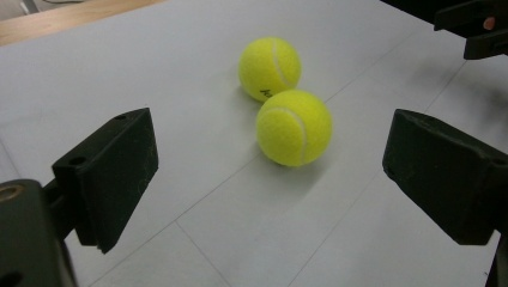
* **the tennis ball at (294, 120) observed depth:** 20.0 centimetres
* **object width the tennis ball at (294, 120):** 6.1 centimetres
